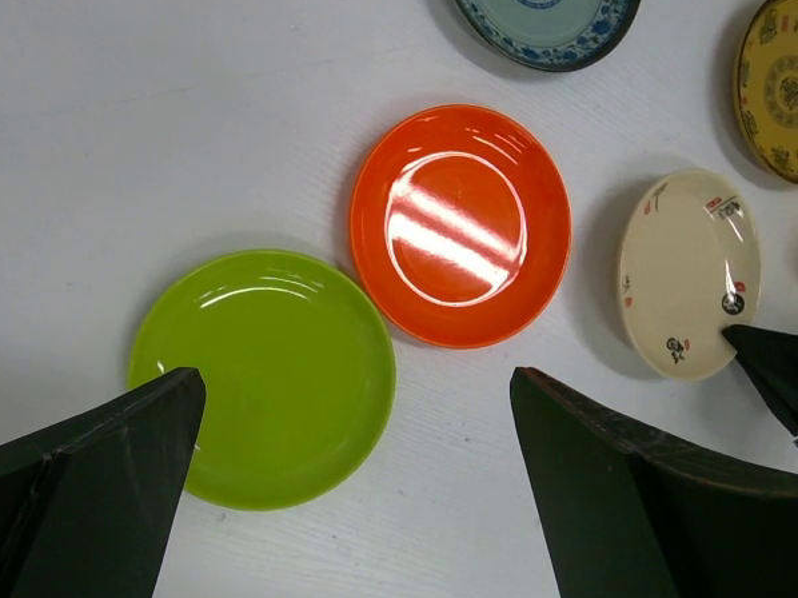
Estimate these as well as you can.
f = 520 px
Query: Are the jaws nearer the orange plate at (461,226) or the teal plate at (550,32)?
Result: The orange plate.
